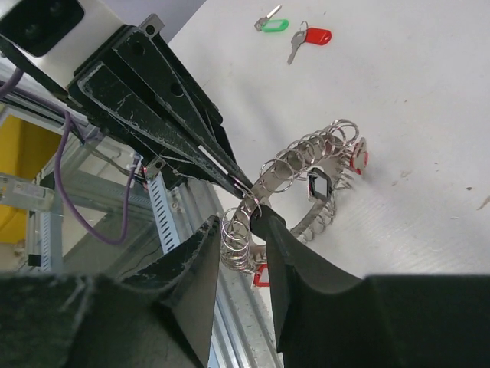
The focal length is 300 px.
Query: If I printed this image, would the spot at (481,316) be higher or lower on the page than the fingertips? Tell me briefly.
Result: In the image, the spot at (481,316) appears lower than the fingertips.
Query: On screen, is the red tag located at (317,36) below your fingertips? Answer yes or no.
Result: No.
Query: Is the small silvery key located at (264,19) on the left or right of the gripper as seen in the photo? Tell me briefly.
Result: Hmm, right.
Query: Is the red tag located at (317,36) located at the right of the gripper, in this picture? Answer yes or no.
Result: Yes.
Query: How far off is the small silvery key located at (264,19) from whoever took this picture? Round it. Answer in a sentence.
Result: I'd estimate 48 centimeters.
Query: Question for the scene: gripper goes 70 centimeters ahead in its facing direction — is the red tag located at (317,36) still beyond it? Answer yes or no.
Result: No.
